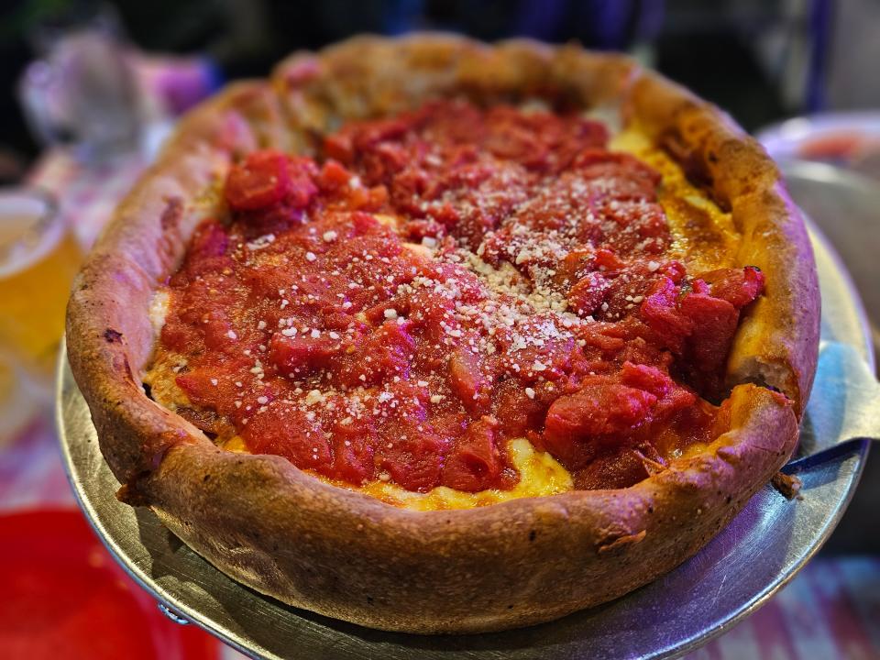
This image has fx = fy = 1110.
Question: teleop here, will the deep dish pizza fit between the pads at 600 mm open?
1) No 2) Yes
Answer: 2

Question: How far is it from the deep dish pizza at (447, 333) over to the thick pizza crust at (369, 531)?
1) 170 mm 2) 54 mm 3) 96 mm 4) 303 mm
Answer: 3

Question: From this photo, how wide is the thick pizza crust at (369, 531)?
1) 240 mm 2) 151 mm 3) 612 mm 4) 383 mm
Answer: 1

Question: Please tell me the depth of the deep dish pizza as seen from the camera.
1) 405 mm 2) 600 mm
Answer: 1

